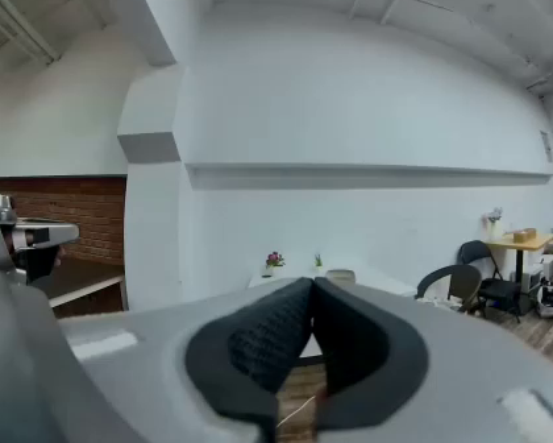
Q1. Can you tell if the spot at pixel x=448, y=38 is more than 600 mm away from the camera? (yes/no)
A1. Yes

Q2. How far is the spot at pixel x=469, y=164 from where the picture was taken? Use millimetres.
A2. Roughly 1250 mm

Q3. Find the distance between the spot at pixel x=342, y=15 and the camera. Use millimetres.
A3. Roughly 1210 mm

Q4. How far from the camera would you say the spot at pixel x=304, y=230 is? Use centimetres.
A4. Roughly 141.2 cm

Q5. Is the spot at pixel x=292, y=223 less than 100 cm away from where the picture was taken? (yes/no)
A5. No

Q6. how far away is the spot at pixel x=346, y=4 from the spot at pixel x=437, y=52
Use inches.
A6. Roughly 46.5 in

